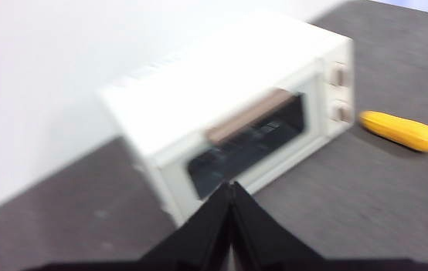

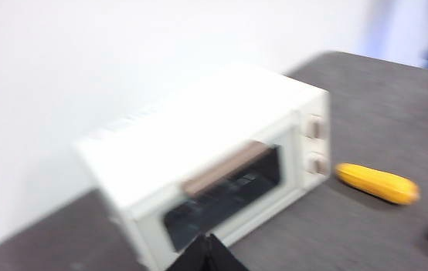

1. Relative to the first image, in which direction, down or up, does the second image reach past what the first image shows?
up
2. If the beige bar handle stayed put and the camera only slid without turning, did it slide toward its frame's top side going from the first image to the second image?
yes
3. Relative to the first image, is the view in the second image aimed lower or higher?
higher
